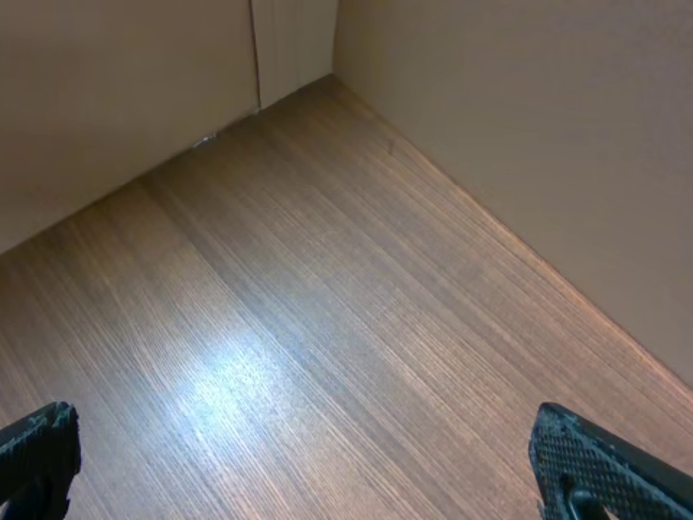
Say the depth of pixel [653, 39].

31.3 centimetres.

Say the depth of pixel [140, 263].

46.8 centimetres.

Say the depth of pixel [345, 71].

59.5 centimetres.

